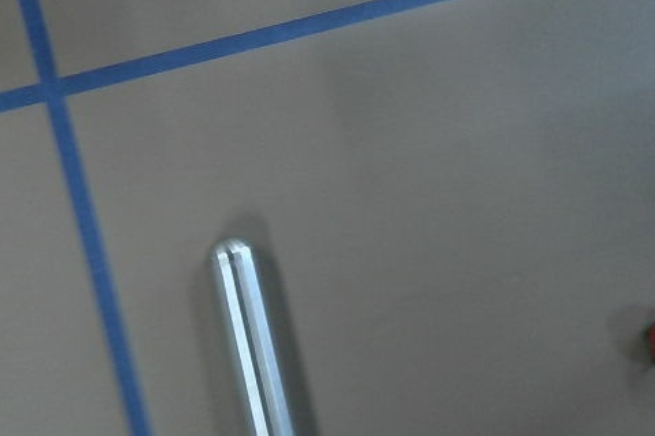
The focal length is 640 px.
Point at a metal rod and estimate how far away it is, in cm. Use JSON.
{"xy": [241, 298], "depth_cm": 31.1}
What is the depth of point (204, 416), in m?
0.31
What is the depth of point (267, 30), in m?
0.34
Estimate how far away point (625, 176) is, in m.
0.35
